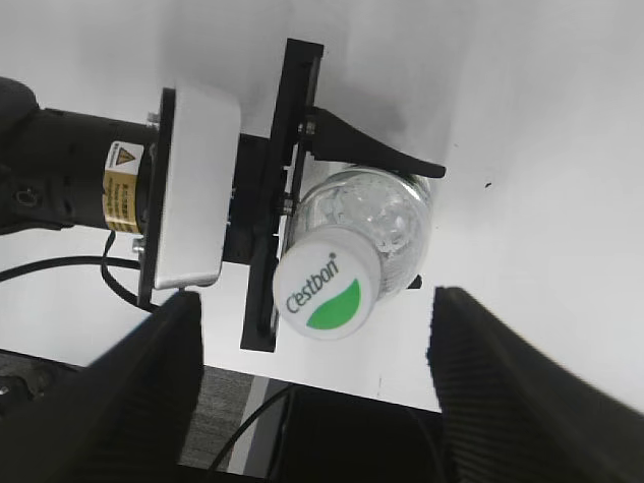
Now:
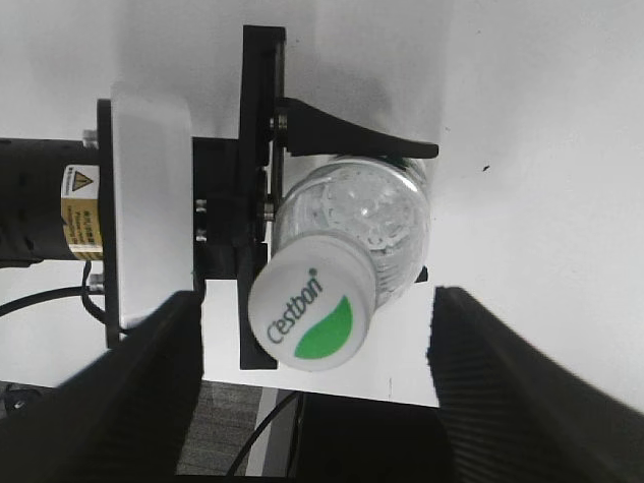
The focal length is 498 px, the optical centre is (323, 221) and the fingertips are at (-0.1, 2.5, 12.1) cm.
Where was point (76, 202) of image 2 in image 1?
[118, 175]
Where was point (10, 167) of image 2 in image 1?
[63, 136]
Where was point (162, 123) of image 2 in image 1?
[216, 116]
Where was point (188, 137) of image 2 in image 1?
[237, 132]
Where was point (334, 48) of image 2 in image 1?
[360, 68]
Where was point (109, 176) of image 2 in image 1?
[165, 157]
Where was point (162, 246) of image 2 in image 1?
[201, 223]
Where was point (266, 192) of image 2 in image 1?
[284, 190]
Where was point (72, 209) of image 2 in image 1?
[113, 181]
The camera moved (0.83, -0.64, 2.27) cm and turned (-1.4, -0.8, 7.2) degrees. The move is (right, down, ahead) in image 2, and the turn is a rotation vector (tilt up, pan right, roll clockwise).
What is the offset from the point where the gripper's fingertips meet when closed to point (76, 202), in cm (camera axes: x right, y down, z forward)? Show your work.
Same point in image 1: (118, 175)
Lens distortion: small
Corrected for the turn = (118, 175) rotated by (1.4, 0.8, -7.2) degrees = (121, 189)
Shift in x = 121 - 76 = 45 px
Pixels from centre = 121 - 323 = -202 px
Depth = (focal length * move right - pixels from centre * move ahead) / shift = (498 * 0.83 - (-202) * 2.27) / 45 = (413.34 - (-458.54)) / 45 = 871.88 / 45 = 19.4 cm
Right of the camera = (x - centre x) * depth / focal length = (76 - 323) * 19.4 / 498 = -9.6 cm
Down from the camera = (y - centre y) * depth / focal length = (202 - 221) * 19.4 / 498 = -0.7 cm
Offset = (right, down, depth) - fingertips = (-9.6, -0.7, 19.4) - (-0.1, 2.5, 12.1) = (-9.5, -3.2, 7.3) cm
Between the fingers? no
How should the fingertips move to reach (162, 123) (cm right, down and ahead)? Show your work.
Same point in image 1: (216, 116)
Lens distortion: small
Corrected for the turn = (216, 116) rotated by (1.4, 0.8, -7.2) degrees = (210, 117)
Shift in x = 210 - 162 = 48 px
Pixels from centre = 210 - 323 = -113 px
Depth = (focal length * move right - pixels from centre * move ahead) / shift = (498 * 0.83 - (-113) * 2.27) / 48 = (413.34 - (-256.51)) / 48 = 669.85 / 48 = 14.0 cm
Right of the camera = (x - centre x) * depth / focal length = (162 - 323) * 14.0 / 498 = -4.5 cm
Down from the camera = (y - centre y) * depth / focal length = (123 - 221) * 14.0 / 498 = -2.8 cm
Offset = (right, down, depth) - fingertips = (-4.5, -2.8, 14.0) - (-0.1, 2.5, 12.1) = (-4.4, -5.3, 1.9) cm
Between the fingers? no
